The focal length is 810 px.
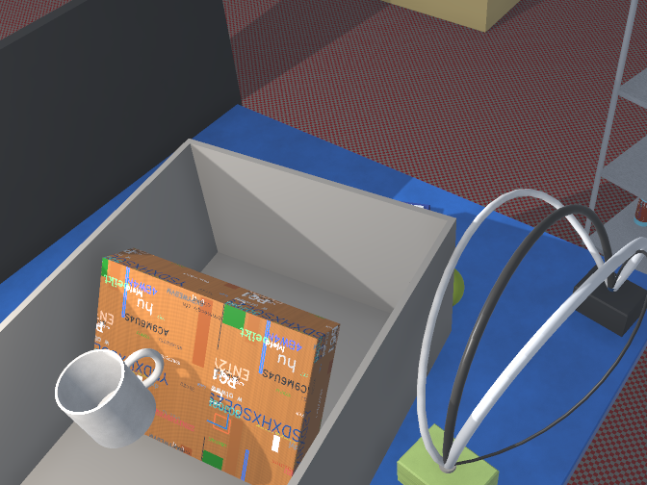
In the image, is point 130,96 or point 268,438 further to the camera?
point 130,96

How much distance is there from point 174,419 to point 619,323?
601 millimetres

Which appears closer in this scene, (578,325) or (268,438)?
(268,438)

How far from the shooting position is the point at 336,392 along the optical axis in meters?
1.072

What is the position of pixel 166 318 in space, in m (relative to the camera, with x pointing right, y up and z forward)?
(-0.186, -0.090, 0.964)

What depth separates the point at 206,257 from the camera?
4.105 ft

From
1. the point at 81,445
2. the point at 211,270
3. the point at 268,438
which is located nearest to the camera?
the point at 268,438

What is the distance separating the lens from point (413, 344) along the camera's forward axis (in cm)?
96.8

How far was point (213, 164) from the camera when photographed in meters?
1.129

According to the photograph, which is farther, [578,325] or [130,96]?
[130,96]

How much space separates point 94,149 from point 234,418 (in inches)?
22.68

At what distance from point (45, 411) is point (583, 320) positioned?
0.727 metres

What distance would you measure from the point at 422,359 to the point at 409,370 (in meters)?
0.072

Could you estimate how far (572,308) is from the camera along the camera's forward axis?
0.827 m

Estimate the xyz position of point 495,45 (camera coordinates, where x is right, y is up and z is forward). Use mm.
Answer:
(587, 673, 2731)

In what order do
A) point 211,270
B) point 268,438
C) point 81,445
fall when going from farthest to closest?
1. point 211,270
2. point 81,445
3. point 268,438

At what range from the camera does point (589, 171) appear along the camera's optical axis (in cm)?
224.3

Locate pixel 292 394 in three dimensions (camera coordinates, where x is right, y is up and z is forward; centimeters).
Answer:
(-3.5, -17.0, 90.4)

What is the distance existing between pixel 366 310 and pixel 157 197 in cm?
33.4

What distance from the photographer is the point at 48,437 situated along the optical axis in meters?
1.040

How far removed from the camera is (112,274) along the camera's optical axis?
3.244 ft

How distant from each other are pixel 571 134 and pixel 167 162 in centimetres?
159.7

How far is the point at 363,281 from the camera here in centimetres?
114.0
